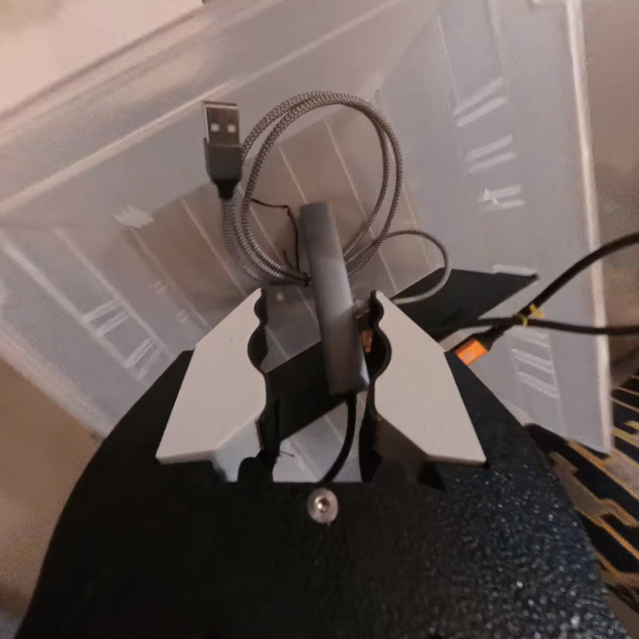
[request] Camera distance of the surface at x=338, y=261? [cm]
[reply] That's 14.5 cm.
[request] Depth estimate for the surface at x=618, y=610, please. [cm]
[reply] Approximately 22.6 cm.
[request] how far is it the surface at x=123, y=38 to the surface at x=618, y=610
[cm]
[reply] I get 53.1 cm.
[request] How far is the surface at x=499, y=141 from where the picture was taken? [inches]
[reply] Around 5.1 in.
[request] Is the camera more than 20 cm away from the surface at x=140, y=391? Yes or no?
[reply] No.
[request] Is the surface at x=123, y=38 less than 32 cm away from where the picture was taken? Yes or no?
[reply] Yes.
